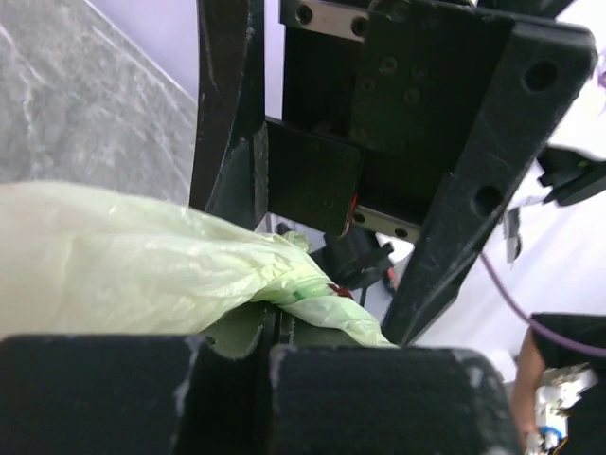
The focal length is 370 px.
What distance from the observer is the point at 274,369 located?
0.108ft

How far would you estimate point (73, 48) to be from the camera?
0.380 meters

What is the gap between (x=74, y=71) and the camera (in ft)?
1.201

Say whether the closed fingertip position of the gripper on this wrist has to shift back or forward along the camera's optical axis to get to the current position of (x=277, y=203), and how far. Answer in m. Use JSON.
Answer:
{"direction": "forward", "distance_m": 0.023}

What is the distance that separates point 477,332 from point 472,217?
154.3cm

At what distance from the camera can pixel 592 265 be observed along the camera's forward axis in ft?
4.092

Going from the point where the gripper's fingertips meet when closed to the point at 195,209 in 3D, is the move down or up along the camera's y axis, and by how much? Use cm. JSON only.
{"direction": "up", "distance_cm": 2.4}

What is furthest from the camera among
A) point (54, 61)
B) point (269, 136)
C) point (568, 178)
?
point (568, 178)

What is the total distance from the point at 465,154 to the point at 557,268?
1.434 m

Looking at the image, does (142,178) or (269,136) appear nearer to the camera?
(269,136)

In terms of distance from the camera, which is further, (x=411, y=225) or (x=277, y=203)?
(x=277, y=203)

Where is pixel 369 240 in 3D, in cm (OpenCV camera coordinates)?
(8.4, 1.3, 45.8)

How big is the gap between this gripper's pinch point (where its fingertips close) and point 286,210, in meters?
0.036

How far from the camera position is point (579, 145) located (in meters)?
0.343

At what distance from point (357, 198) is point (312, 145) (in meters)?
0.030

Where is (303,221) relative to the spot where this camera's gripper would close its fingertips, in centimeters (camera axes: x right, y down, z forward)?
(0.7, -2.2, 2.3)

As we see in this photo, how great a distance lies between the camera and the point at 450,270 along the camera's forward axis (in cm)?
10.4

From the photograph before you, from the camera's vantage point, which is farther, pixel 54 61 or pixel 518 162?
pixel 54 61

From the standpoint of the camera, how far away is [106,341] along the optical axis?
0.111 feet

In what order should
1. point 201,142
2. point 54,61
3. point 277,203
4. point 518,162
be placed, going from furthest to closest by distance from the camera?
point 54,61
point 277,203
point 201,142
point 518,162

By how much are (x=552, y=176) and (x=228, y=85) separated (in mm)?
410

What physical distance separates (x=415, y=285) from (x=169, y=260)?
0.238 ft

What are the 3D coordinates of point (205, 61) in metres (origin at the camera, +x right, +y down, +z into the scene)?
(-0.031, -0.055, 0.120)

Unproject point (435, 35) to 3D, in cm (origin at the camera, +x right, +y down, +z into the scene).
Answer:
(3.8, -5.6, 10.5)

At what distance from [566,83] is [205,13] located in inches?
4.03

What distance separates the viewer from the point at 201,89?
0.124m

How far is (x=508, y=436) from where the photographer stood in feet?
0.095
